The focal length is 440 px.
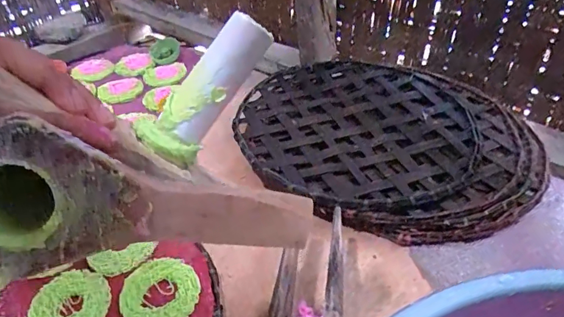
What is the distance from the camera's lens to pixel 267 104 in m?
0.713

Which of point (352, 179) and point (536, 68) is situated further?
point (536, 68)

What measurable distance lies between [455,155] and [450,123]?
0.078m

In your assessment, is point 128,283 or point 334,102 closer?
point 128,283

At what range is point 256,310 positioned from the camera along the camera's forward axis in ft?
1.535

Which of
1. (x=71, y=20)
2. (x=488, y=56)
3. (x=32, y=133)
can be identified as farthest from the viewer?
(x=71, y=20)

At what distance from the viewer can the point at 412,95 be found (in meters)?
0.728

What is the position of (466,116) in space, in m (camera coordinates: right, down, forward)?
(0.280, -0.064, 0.674)

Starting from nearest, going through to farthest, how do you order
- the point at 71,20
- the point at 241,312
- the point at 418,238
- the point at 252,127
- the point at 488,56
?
the point at 241,312
the point at 418,238
the point at 252,127
the point at 488,56
the point at 71,20

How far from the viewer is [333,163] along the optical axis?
1.942 feet

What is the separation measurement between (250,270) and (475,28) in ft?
1.849

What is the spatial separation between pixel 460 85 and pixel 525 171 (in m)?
0.233

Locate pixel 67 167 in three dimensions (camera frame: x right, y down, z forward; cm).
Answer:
(-9.1, 0.4, 18.3)

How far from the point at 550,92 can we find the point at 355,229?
425 millimetres

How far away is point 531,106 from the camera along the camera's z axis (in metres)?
0.731

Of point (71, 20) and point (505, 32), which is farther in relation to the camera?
point (71, 20)

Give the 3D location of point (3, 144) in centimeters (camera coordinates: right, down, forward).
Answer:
(-11.3, -0.6, 17.5)

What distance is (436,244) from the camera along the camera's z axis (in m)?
0.518

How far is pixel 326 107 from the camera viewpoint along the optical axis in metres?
0.708

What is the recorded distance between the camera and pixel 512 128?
661 millimetres

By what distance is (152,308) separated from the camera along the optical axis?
455 mm

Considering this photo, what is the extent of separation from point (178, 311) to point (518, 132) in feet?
1.760

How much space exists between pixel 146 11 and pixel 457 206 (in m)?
0.958
